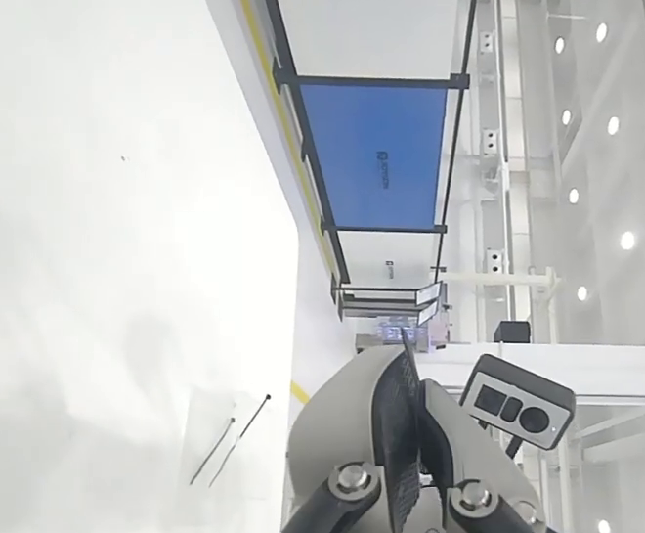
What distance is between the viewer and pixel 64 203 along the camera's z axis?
280 mm

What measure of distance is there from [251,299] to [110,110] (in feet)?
1.012

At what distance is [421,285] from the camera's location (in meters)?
3.308

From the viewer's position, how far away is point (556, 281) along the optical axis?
13.754 feet

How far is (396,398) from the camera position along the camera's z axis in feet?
0.333

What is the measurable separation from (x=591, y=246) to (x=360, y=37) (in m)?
3.230

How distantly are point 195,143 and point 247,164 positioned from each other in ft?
0.451

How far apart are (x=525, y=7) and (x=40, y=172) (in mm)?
6185

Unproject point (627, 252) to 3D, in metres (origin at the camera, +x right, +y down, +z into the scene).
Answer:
(2.632, -0.113, 3.410)

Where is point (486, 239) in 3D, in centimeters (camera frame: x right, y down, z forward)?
(176.7, -25.3, 450.8)

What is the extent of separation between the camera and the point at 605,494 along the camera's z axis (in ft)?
10.479

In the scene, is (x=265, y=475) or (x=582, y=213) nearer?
(x=265, y=475)

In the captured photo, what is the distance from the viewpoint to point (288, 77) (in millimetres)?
1923

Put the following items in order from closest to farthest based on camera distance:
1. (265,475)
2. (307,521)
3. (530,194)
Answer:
(307,521), (265,475), (530,194)

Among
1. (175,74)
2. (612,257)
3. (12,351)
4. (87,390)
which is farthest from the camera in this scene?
(612,257)

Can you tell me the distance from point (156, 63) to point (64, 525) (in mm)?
316

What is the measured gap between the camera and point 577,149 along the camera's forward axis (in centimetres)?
415.4

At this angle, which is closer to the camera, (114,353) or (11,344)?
(11,344)

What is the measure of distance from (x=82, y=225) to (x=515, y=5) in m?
6.013

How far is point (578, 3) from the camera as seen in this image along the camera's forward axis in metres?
4.413

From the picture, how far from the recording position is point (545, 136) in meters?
4.719

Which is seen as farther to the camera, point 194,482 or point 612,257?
point 612,257

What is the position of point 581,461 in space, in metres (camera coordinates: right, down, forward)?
(2.568, 1.921, 3.621)
